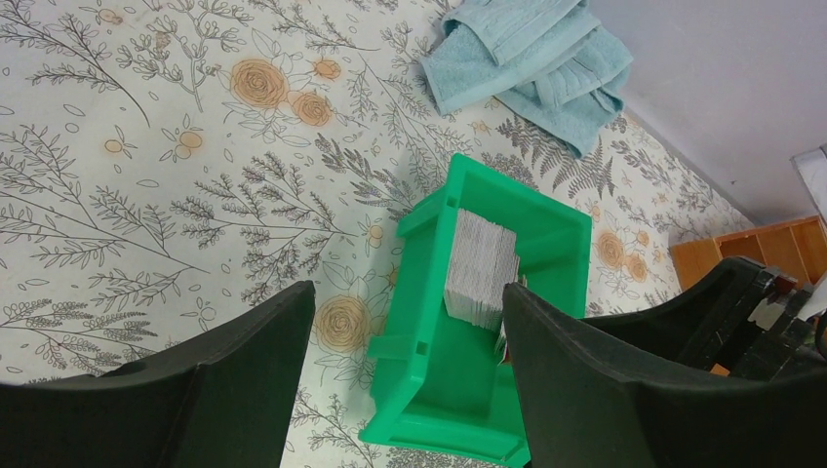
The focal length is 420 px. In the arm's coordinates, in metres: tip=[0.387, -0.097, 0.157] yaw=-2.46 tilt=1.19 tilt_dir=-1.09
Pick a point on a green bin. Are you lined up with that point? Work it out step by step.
Green bin: pixel (443, 392)
Spot straight below the gripper: (311, 321)
Gap right in the image ≈ 0.101 m
Gap up in the image ≈ -0.047 m
Image right, in the arm's axes = (cos(yaw), sin(yaw)) = (cos(-2.46), sin(-2.46)) = (-0.777, -0.630)
Image up, in the arm's axes = (-sin(yaw), cos(yaw)) = (0.630, -0.777)
Move = gap right * image right + gap up * image up = 0.101 * (-0.777, -0.630) + (-0.047) * (0.630, -0.777) = (-0.108, -0.027) m
New position = tip + move = (0.387, -0.097) + (-0.108, -0.027) = (0.279, -0.124) m
Length of the move = sqrt((-0.108)^2 + (-0.027)^2) = 0.111 m
Lined up (within 0.02 m)? 0.111 >= 0.02, so no
